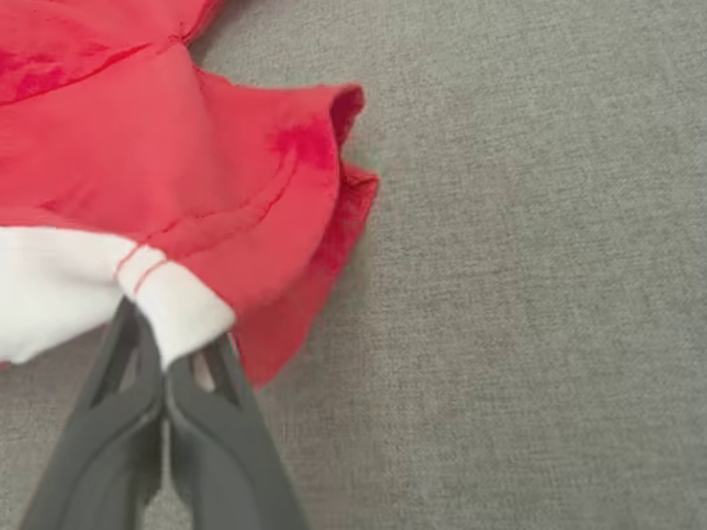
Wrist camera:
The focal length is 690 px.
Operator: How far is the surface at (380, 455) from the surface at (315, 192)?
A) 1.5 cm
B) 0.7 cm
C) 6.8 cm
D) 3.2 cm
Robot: C)
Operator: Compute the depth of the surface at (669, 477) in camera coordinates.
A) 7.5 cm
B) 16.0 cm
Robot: B)
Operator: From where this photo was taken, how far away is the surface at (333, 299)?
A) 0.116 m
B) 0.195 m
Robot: B)
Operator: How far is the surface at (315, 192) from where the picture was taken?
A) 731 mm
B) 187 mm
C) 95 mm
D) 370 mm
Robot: B)
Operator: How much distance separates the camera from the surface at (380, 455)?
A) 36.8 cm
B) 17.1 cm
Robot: B)
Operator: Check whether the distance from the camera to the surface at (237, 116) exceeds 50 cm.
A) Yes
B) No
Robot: B)
